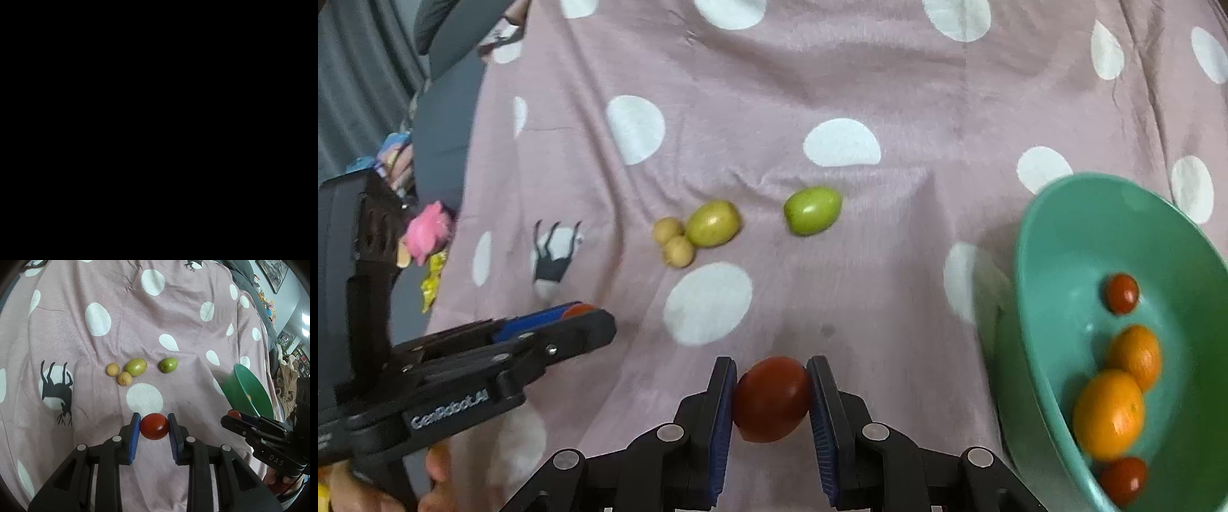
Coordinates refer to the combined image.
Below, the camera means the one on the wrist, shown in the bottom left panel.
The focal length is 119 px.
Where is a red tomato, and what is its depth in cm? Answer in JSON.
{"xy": [155, 426], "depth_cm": 10.6}
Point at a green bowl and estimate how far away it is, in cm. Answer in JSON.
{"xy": [250, 384], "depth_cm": 31.3}
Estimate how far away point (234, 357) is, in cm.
43.1
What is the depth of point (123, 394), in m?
0.21
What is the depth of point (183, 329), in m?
0.32
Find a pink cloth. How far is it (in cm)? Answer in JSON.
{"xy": [174, 309], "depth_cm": 26.0}
